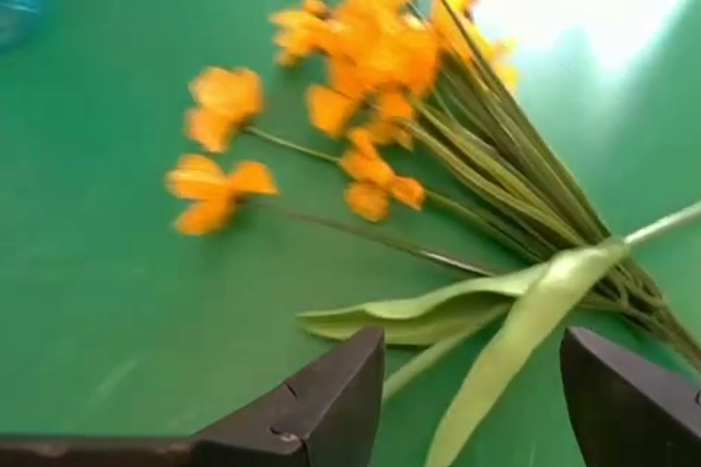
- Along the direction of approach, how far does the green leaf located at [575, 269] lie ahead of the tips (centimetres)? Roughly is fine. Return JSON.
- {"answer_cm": 6}
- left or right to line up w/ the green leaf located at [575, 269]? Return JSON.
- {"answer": "right"}
